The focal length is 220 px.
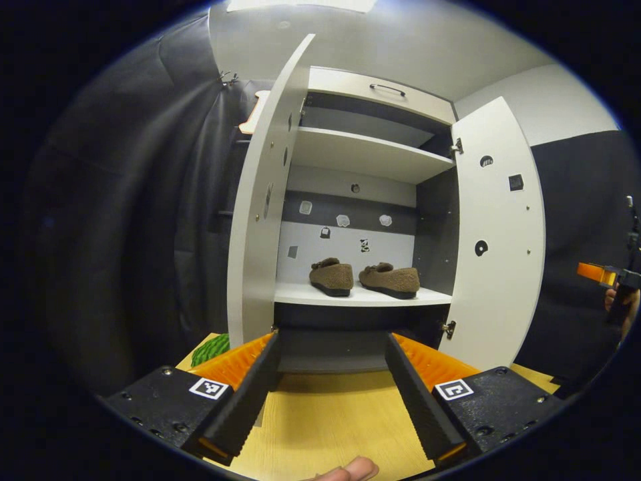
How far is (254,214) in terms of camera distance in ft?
0.623

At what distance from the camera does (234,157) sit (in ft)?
2.442

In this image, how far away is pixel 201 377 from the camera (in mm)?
73

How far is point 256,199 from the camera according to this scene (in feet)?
0.618

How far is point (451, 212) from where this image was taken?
1.678 feet

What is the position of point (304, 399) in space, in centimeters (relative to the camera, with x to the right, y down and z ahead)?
(-5.1, 45.7, 39.7)

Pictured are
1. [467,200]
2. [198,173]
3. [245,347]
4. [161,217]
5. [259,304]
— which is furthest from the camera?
[198,173]

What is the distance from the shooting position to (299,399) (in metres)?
0.397

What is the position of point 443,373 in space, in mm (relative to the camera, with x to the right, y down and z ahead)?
(62, 78, 75)

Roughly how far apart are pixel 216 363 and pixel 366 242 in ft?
2.159

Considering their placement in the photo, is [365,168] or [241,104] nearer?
[365,168]

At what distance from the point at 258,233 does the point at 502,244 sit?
45.0cm

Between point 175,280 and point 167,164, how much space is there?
0.461m

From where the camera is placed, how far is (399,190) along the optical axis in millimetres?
712

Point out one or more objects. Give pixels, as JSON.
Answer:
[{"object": "wooden floor", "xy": [334, 427]}]

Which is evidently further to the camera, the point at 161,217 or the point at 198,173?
the point at 198,173

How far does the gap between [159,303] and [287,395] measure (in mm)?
513

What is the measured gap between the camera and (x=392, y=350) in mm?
120
